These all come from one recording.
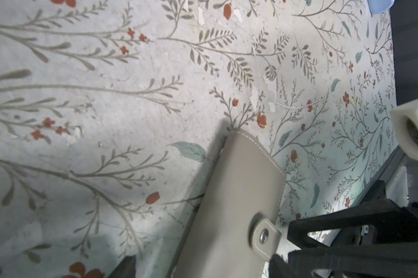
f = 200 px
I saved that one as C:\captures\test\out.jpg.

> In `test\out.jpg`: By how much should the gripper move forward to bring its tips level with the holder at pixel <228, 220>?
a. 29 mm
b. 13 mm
a. 29 mm
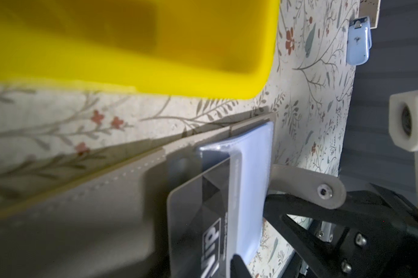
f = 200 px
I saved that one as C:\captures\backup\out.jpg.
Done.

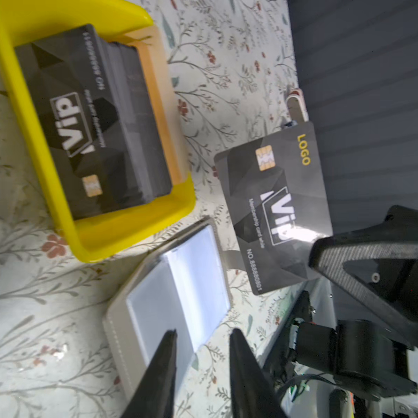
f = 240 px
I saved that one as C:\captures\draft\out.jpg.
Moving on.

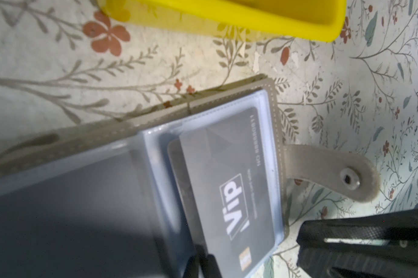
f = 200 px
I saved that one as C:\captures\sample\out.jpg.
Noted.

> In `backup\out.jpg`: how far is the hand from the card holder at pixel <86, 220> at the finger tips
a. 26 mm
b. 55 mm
b. 55 mm
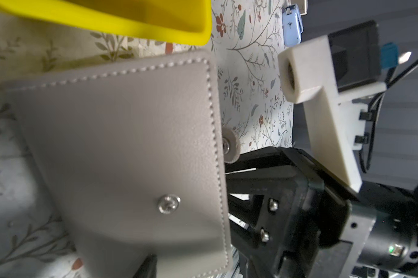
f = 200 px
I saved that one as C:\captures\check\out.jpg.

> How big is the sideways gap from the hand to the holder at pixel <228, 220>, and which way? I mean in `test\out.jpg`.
right 17 mm
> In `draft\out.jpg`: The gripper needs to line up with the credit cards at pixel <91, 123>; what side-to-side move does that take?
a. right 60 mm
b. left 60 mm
b. left 60 mm
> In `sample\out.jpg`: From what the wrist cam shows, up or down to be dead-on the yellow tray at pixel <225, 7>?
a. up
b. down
a. up
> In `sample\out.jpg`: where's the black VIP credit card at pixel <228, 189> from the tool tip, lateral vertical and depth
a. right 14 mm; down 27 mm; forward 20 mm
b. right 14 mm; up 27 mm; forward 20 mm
b. right 14 mm; up 27 mm; forward 20 mm
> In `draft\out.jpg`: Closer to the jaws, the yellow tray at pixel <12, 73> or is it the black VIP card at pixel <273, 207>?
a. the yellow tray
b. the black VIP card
b. the black VIP card
